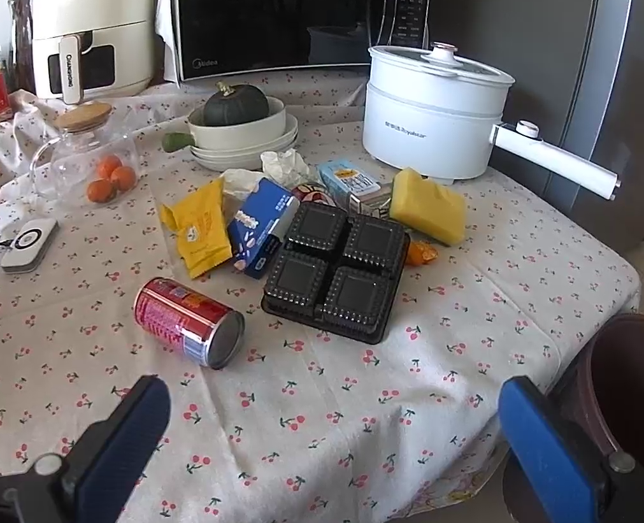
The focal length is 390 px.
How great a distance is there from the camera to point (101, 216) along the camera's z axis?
1.531ft

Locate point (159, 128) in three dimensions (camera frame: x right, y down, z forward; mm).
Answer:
(-273, -223, 592)

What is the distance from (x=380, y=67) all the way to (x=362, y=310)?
0.386m

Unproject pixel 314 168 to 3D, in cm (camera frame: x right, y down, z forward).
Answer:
(-1.1, -14.0, 57.8)

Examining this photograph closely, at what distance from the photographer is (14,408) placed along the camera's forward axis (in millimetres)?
243

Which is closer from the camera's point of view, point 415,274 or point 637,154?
point 415,274

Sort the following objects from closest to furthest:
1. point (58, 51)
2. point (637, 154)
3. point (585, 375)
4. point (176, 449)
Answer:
1. point (176, 449)
2. point (585, 375)
3. point (58, 51)
4. point (637, 154)

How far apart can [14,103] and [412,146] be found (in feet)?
2.393

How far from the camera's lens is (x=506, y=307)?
358 millimetres

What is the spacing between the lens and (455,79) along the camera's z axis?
0.461 metres

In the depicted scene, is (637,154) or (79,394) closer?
(79,394)

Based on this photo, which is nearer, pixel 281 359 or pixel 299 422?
pixel 299 422

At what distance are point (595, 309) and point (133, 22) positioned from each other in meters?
0.809

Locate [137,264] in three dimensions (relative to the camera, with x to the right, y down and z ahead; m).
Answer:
(-0.202, 0.002, 0.396)

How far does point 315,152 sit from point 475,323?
39.9cm

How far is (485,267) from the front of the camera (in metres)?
0.411

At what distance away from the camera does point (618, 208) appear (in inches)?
28.80

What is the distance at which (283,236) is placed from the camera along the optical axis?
1.243 ft

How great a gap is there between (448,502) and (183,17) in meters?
0.749

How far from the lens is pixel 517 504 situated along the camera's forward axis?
443mm

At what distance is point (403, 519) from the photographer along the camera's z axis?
0.463 meters

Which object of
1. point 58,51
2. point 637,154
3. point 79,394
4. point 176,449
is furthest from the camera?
point 637,154

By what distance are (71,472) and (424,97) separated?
543 mm
